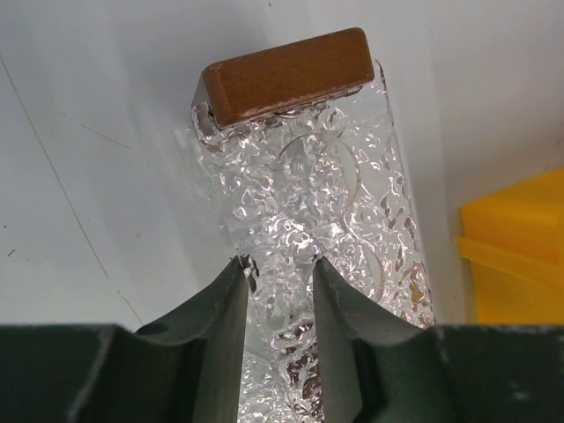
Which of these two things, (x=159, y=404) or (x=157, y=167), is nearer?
(x=159, y=404)

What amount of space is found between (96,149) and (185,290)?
0.086 metres

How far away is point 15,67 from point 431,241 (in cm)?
24.6

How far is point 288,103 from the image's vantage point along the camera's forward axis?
0.114 meters

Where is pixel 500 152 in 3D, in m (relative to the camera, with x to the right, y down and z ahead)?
(0.147, -0.042, 0.233)

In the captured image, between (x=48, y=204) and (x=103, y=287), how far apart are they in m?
0.049

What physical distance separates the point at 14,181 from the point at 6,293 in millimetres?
55

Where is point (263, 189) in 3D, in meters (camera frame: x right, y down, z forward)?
(-0.011, -0.013, 0.186)

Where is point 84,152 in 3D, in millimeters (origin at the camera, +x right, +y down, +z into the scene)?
(-97, -30, 166)

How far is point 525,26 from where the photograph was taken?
8.73 inches

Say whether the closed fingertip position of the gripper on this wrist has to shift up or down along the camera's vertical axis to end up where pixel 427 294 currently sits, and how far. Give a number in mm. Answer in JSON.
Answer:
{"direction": "down", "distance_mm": 36}

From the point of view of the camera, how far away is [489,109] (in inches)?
8.86

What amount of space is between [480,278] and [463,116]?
11.0 cm

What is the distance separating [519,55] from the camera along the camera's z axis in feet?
0.736

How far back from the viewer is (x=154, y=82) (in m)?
0.169

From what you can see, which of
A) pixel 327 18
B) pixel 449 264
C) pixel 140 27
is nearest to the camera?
pixel 140 27

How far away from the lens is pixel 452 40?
0.687 ft

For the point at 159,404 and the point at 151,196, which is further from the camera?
the point at 151,196

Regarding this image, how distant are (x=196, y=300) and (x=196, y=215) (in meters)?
0.095

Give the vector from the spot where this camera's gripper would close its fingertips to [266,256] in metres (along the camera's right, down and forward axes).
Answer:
(-0.008, 0.006, 0.043)

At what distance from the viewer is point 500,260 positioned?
0.672 ft

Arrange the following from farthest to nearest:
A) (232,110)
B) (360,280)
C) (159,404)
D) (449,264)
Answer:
(449,264)
(360,280)
(232,110)
(159,404)

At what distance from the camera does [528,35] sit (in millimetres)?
224

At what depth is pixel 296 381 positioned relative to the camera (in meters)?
0.208

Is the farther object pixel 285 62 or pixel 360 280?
pixel 360 280

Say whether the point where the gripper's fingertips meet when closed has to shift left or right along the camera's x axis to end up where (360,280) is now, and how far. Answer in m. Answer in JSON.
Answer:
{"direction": "right", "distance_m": 0.048}

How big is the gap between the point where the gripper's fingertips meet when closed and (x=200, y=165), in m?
0.068
